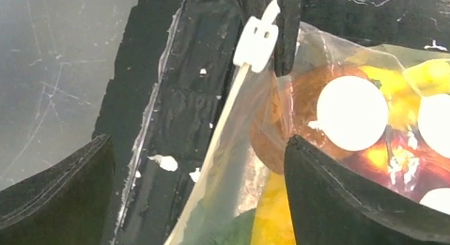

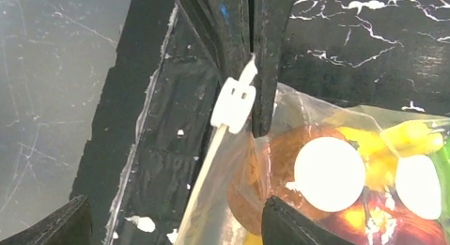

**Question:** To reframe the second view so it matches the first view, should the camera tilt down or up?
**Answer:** Down

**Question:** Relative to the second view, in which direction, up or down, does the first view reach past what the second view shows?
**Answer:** Down

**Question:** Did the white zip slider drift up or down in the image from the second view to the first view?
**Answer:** Up

